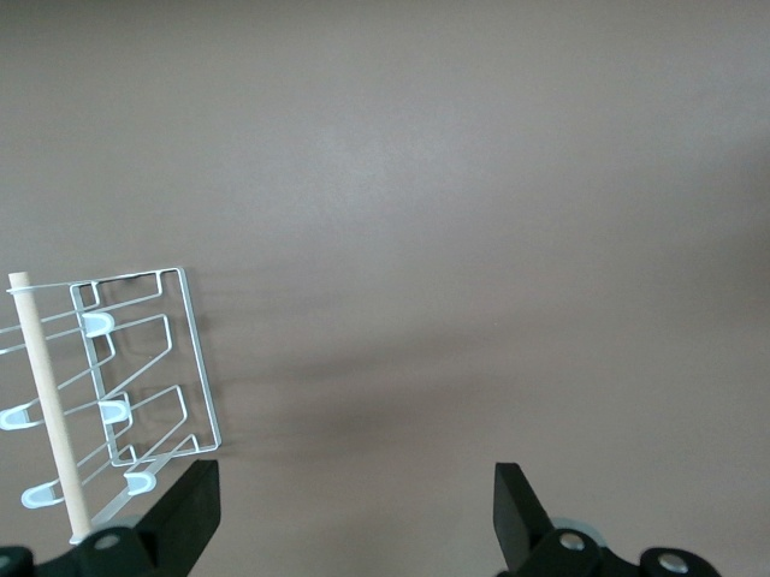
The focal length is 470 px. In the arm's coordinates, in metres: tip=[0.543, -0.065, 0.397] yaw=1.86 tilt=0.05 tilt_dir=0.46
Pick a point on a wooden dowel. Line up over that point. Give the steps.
Wooden dowel: pixel (30, 323)
Spot straight below the gripper: (377, 300)
Offset right in the image ≈ -0.285 m
Offset up in the image ≈ 0.012 m, after correcting for the viewing angle (in raw pixels, the point is below the landing spot)
Image right, in the arm's axes = (cos(yaw), sin(yaw)) = (cos(1.86), sin(1.86)) = (-0.285, 0.958)
Image up, in the arm's axes = (-sin(yaw), cos(yaw)) = (-0.958, -0.285)
Move = offset right × image right + offset up × image up = -0.285 × (-0.285, 0.958) + 0.012 × (-0.958, -0.285) = (0.070, -0.276) m
New position = tip + move = (0.543, -0.065) + (0.070, -0.276) = (0.613, -0.341) m
Distance to move = √(0.070² + (-0.276)²) = 0.285 m
Lined up before moving (within 0.02 m)? 0.285 ≥ 0.02, so no
